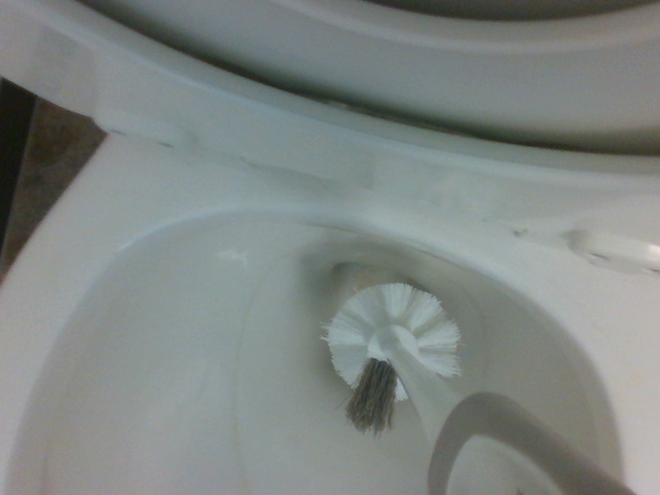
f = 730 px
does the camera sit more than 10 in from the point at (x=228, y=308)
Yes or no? Yes
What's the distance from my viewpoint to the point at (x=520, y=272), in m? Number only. 0.317
